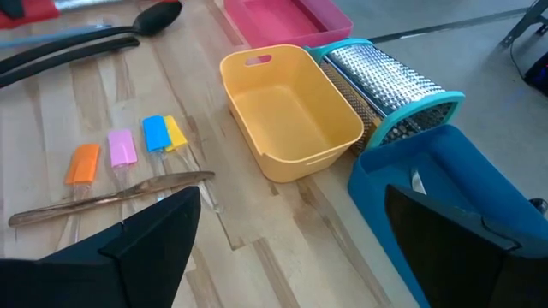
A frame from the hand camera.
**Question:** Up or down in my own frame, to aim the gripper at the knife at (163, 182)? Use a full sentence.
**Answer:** In gripper coordinates, pointing straight at the knife at (163, 182) requires the gripper to move down.

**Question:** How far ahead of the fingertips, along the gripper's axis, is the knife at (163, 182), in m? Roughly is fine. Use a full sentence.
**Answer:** Depth-wise, along the approach, the knife at (163, 182) lies in front of the fingers by 0.23 m.

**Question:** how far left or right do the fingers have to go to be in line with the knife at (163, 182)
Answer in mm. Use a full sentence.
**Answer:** Laterally, the knife at (163, 182) lies away from the gripper tips by 155 mm to the left.

